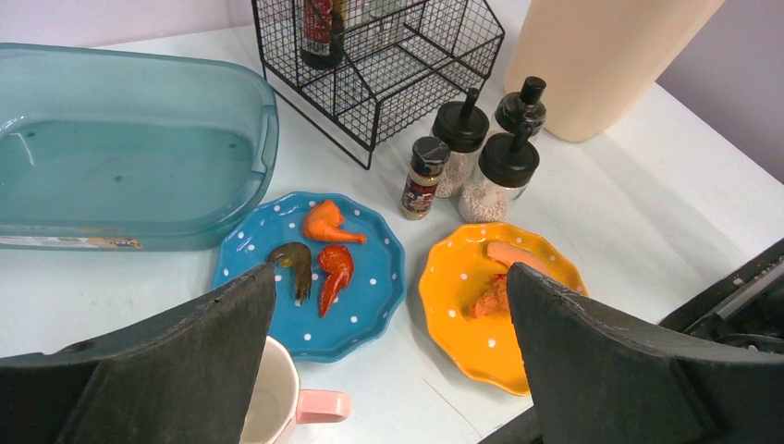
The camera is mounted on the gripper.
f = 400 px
**Question:** Spin the picture a full turn in its own plane. Which side of the pink handle is the bottle at (520, 108) on then, left or right?
**Answer:** right

**Question:** Which sideways nudge to the pink handle is the risky one with the bottle at (520, 108) nearby, left or right from the camera's view?
**Answer:** right

